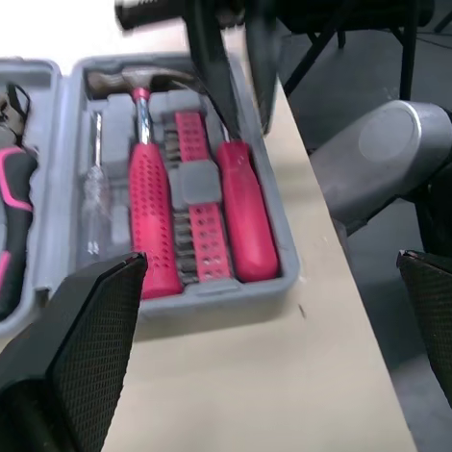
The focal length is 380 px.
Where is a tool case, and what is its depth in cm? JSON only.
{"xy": [60, 134], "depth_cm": 23.6}
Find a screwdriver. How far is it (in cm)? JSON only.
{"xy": [96, 189], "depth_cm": 21.8}
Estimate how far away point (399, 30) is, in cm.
107.3
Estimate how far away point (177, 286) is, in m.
0.188
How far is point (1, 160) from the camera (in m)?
0.217
